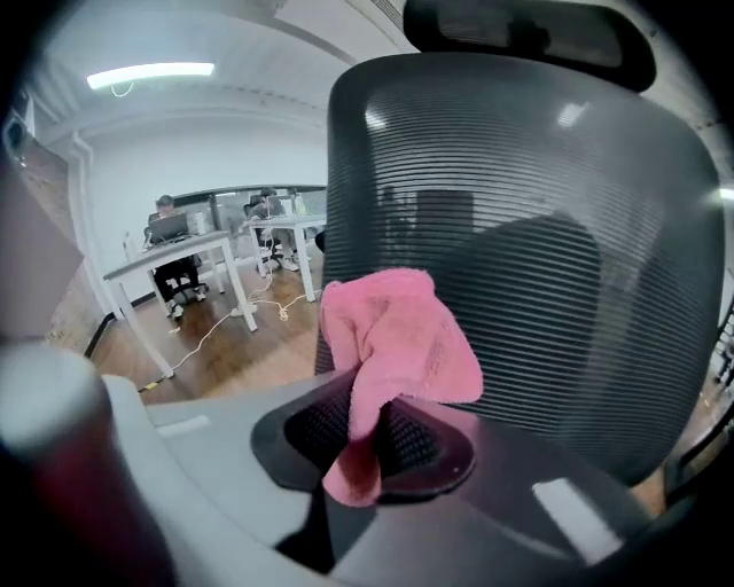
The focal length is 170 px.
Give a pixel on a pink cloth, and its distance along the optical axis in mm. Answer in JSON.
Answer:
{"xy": [395, 343], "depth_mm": 92}

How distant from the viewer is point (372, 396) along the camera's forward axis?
0.080 meters

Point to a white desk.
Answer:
[172,258]

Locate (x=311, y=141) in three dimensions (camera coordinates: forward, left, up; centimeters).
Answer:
(295.8, 120.4, 316.5)

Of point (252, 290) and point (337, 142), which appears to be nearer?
point (337, 142)

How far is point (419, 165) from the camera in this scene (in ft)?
0.357

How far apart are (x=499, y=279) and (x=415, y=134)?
12.4 centimetres

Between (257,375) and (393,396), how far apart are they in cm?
111.2

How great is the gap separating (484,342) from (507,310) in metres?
0.025

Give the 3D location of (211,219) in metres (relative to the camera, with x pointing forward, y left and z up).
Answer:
(2.237, 2.653, 1.180)

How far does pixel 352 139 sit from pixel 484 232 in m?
0.142

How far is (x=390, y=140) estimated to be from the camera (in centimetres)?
11.7

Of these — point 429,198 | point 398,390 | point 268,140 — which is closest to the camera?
point 398,390

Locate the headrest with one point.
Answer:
(526, 34)

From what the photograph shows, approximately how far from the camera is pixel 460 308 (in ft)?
0.331

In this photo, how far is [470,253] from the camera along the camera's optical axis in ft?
0.319

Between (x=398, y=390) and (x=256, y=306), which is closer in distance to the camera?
(x=398, y=390)

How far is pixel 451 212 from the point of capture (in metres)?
0.102

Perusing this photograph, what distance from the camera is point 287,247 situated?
2348 millimetres

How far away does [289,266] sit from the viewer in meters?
2.390
